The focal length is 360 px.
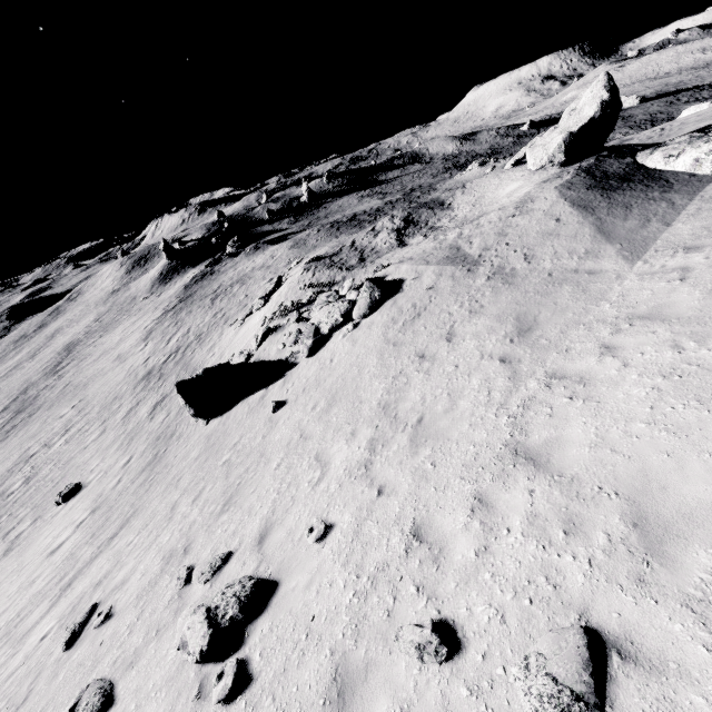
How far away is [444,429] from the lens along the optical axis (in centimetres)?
759

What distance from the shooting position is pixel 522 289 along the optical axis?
1056 cm

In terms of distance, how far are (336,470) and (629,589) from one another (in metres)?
5.82

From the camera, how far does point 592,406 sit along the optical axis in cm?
595

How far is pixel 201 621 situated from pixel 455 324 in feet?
30.6

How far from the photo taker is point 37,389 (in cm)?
4222

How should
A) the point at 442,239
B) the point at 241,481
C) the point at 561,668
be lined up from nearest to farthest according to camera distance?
the point at 561,668 < the point at 241,481 < the point at 442,239

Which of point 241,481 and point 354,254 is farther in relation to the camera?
point 354,254

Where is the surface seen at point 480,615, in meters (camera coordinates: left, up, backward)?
(-1.48, -3.09, -4.23)

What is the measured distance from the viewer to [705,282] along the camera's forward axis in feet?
23.4

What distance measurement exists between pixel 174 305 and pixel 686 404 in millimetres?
52077

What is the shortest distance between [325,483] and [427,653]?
4.49 m

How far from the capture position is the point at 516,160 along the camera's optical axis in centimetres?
2272

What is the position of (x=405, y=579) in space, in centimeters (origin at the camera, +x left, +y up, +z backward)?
(-72, -326, -521)

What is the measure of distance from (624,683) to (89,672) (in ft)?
32.3

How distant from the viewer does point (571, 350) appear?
7.63 meters

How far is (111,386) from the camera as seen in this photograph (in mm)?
32500

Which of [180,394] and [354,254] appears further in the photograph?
[354,254]

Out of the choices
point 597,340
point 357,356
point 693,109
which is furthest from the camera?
point 693,109

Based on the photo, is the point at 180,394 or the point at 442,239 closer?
the point at 180,394

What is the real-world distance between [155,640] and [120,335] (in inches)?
1897

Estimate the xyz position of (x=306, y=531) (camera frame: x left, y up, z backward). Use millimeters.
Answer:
(997, -3530, -7172)

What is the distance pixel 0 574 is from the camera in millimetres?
15945
